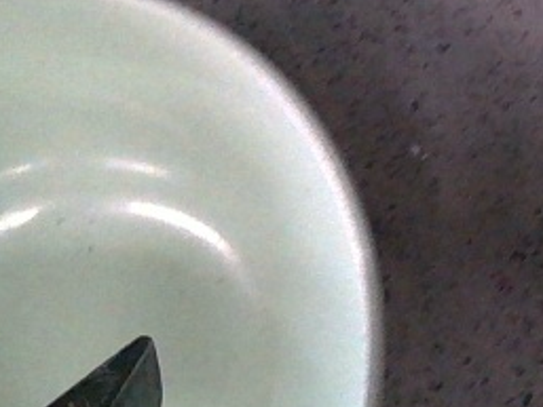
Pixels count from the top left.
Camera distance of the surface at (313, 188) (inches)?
Its depth is about 5.2 inches.
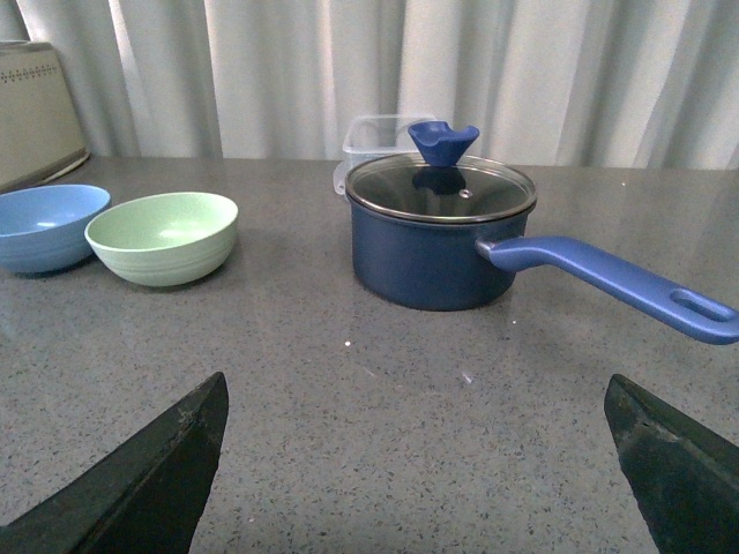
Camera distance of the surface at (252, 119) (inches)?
Its depth is about 29.9 inches.
